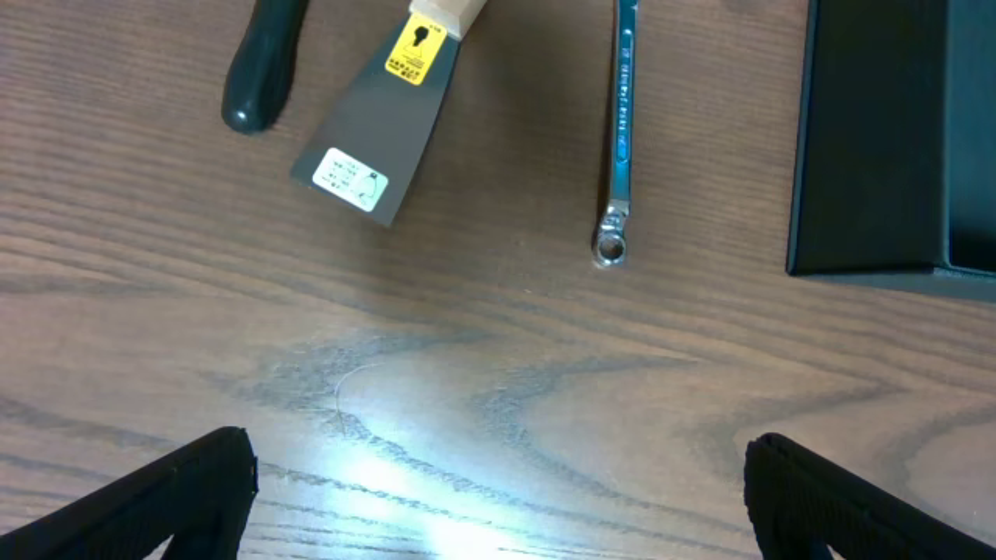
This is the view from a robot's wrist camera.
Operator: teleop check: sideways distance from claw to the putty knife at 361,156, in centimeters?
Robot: left by 6.3
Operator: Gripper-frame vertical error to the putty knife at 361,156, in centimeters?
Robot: up by 2.2
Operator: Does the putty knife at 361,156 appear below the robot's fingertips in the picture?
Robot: no
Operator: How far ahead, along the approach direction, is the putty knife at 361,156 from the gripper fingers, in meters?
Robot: 0.158
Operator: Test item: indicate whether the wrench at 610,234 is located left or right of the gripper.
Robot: right
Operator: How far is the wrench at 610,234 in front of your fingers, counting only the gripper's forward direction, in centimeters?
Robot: 15.3
